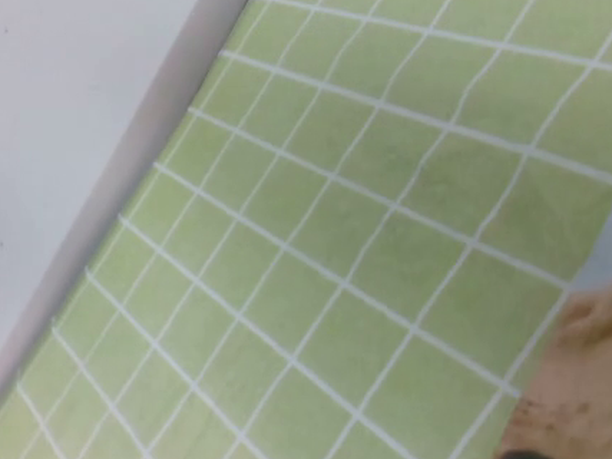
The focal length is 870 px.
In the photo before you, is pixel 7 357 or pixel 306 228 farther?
pixel 7 357

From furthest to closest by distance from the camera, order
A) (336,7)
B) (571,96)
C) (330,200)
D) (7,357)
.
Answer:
(7,357) > (336,7) > (330,200) > (571,96)

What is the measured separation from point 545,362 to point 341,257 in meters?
0.119

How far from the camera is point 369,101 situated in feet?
1.406

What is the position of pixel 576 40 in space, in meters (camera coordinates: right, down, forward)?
(0.107, -0.074, 0.358)

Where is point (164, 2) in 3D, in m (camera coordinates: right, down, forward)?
(-0.107, -0.171, 0.667)

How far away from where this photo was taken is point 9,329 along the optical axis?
595 mm

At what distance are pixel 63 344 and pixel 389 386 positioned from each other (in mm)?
255

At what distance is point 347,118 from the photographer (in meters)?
0.433

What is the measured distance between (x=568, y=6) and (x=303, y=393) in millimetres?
193

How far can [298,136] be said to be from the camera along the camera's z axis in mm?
455

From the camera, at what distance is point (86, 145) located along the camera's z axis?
645 millimetres

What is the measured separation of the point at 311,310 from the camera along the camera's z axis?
0.384 meters

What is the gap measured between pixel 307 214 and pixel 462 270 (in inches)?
4.05

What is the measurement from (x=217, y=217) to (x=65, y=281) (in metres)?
0.187

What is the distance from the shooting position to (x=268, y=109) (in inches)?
19.17

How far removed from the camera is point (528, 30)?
37.9cm

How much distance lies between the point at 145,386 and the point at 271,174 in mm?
128

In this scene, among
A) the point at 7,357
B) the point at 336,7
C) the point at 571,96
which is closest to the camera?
the point at 571,96

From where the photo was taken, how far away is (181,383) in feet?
1.387

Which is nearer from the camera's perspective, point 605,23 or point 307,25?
point 605,23

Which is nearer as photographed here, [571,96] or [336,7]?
[571,96]

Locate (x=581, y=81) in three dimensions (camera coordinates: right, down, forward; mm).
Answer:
(106, -57, 346)
